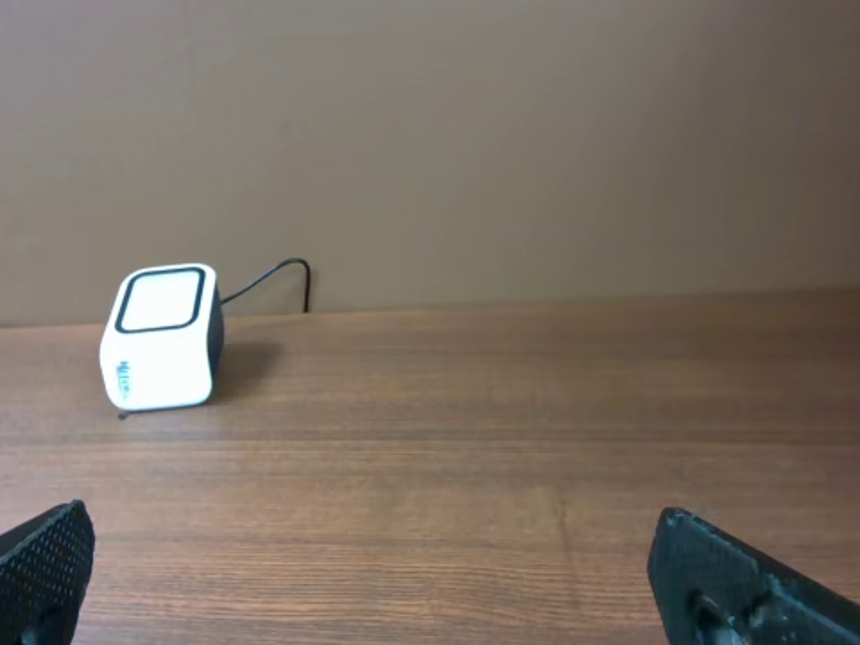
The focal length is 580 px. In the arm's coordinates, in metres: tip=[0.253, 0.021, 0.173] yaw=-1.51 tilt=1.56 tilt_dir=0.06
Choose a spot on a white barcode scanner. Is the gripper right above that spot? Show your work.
White barcode scanner: at (163, 339)
Going straight down, the gripper lands: below the picture
Error right in the picture ≈ -0.181 m
Error up in the picture ≈ 0.350 m
Picture right, in the arm's axes = (cos(yaw), sin(yaw)) = (cos(-1.51), sin(-1.51)) = (0.061, -0.998)
Picture up, in the arm's axes = (-sin(yaw), cos(yaw)) = (0.998, 0.061)
Move = error right · picture right + error up · picture up = -0.181 · (0.061, -0.998) + 0.350 · (0.998, 0.061) = (0.338, 0.202) m
New position = tip + move = (0.253, 0.021) + (0.338, 0.202) = (0.591, 0.223) m
Length of the move = √(0.338² + 0.202²) = 0.394 m
Lined up (within 0.02 m)? 0.394 ≥ 0.02, so no
